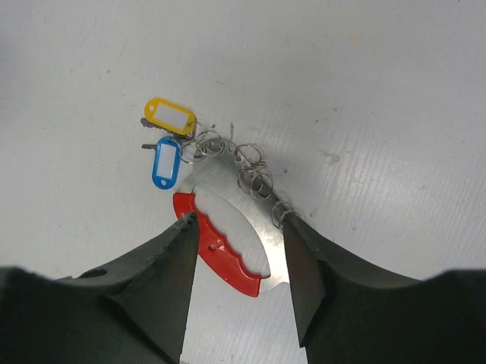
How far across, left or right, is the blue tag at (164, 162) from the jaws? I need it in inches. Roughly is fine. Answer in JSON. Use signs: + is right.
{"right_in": -3}

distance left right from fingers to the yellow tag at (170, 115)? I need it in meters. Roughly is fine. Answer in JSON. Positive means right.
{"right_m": -0.06}

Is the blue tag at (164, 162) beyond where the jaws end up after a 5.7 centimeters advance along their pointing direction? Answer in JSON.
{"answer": true}

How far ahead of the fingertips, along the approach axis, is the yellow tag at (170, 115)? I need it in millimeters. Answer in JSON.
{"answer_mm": 128}

